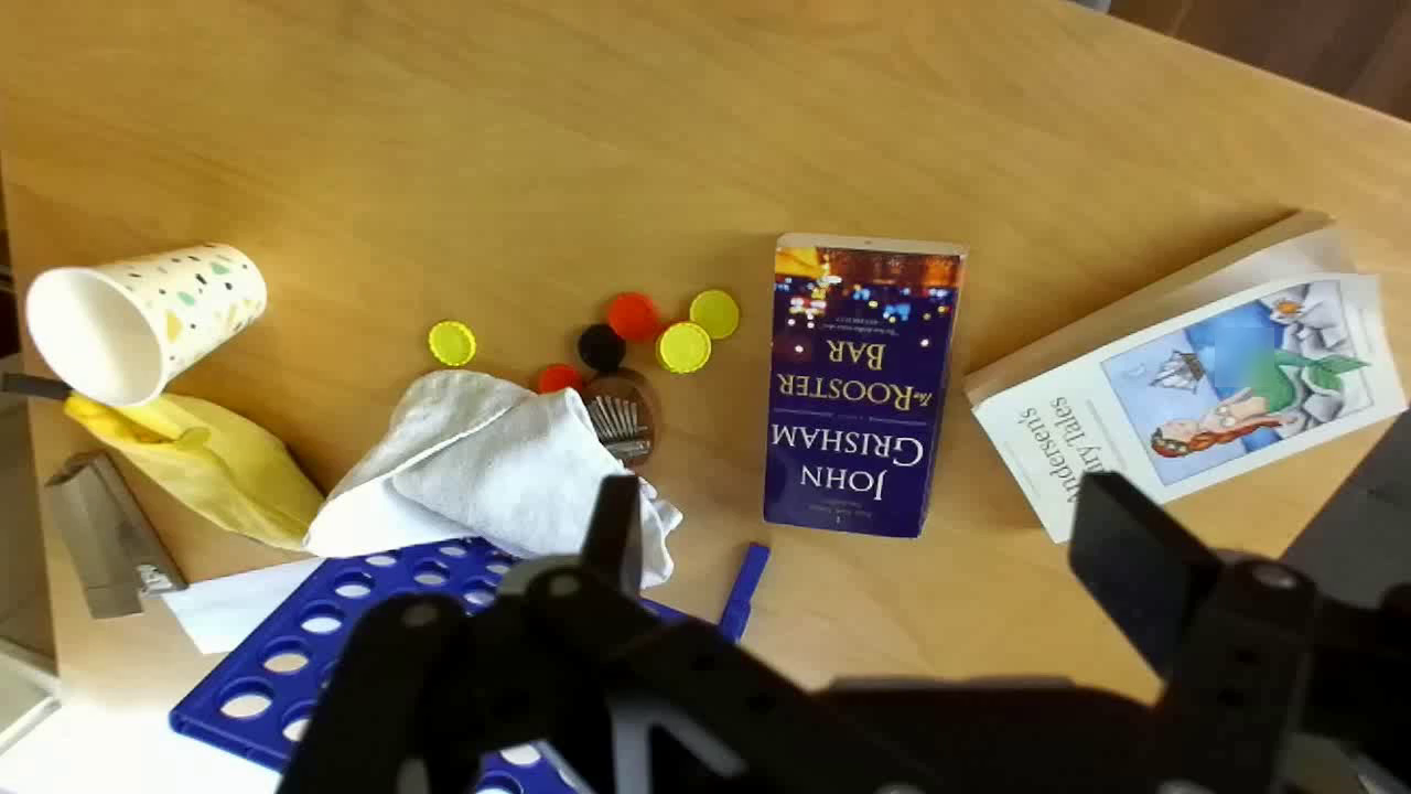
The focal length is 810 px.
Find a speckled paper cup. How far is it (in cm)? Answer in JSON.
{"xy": [211, 292], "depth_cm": 52.4}
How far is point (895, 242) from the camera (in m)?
0.468
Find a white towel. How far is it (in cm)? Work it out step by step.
Position in the image: (496, 452)
Opposite edges: (357, 463), (621, 463)
Apparent span = 621 - 357 = 264 px
True span ≈ 16.1 cm
Depth = focal length × true span / apparent span = 810 × 16.1 / 264 = 49.4 cm
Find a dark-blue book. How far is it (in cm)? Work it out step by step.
Position in the image: (865, 386)
Opposite edges: (770, 381), (945, 392)
Apparent span = √((945 - 770)² + (392 - 381)²) = 175 px
True span ≈ 10.5 cm
Depth = focal length × true span / apparent span = 810 × 10.5 / 175 = 48.6 cm
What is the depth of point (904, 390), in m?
0.488
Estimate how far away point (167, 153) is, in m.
0.544
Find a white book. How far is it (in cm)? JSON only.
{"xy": [1196, 398], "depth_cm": 45.4}
